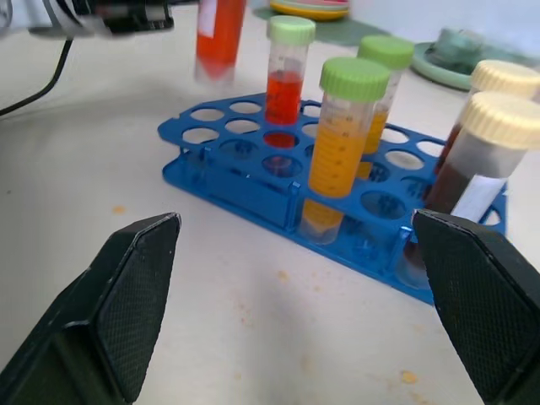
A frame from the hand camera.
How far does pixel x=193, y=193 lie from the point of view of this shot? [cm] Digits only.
26.3

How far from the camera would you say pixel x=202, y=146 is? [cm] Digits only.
23.7

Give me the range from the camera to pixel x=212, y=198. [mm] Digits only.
256

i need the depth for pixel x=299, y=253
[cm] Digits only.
23.1

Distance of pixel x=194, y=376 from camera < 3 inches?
no

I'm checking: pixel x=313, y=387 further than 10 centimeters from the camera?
yes

